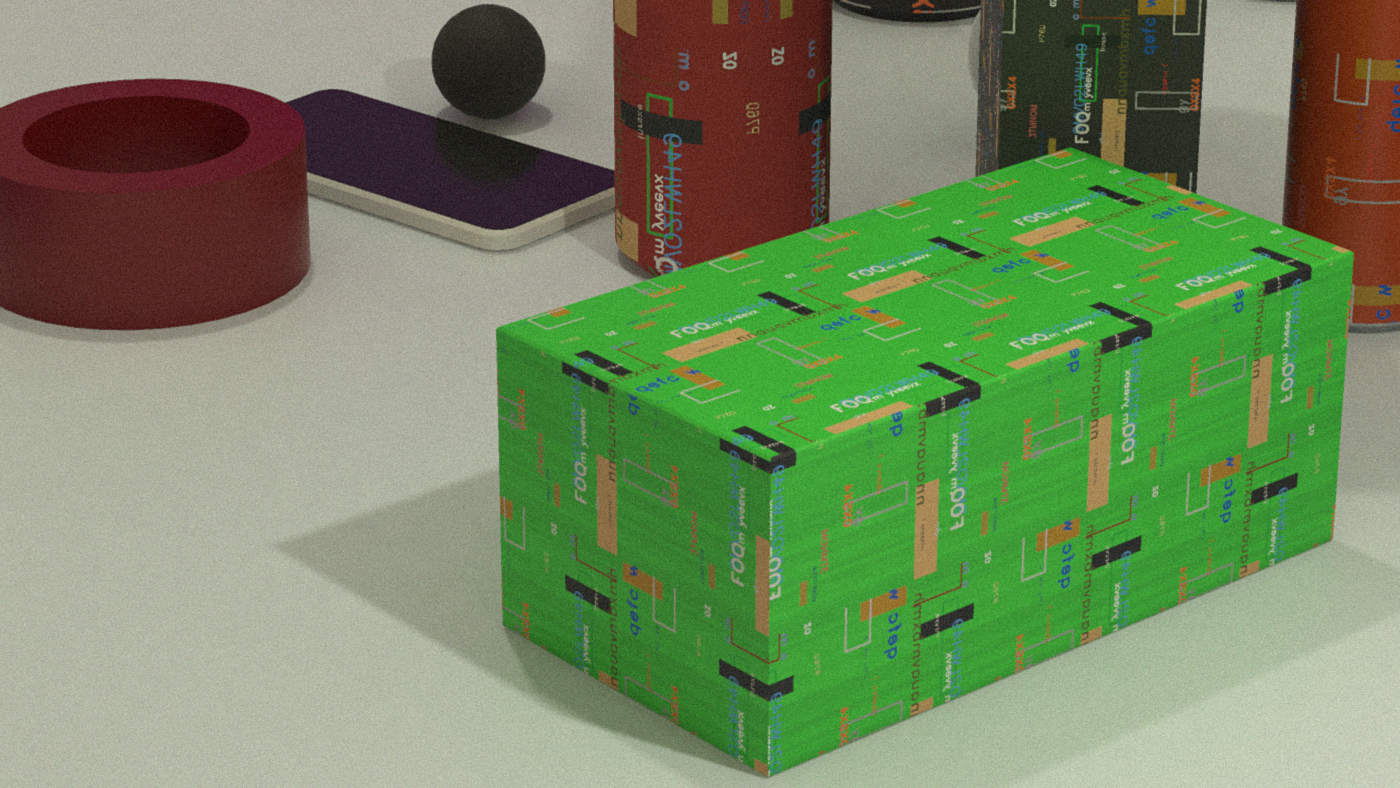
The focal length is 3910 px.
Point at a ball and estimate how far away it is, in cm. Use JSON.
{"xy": [488, 61], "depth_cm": 144.0}
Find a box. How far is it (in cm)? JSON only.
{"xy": [916, 449], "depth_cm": 100.3}
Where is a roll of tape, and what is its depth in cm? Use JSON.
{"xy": [155, 221], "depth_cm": 126.4}
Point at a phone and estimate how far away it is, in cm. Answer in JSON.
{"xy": [444, 173], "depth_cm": 138.9}
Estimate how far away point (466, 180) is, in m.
1.383
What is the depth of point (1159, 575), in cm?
108.5
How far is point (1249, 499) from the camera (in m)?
1.102
